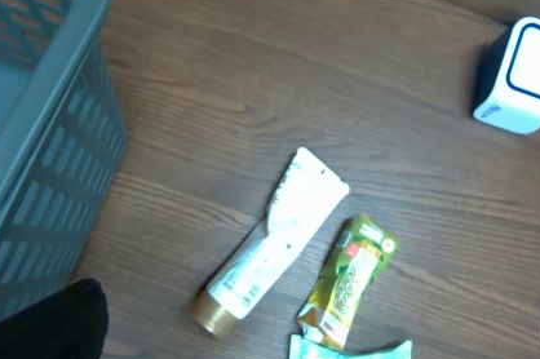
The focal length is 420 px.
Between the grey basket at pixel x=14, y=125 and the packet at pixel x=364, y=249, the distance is 332 mm.
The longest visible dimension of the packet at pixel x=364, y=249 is 136 mm.
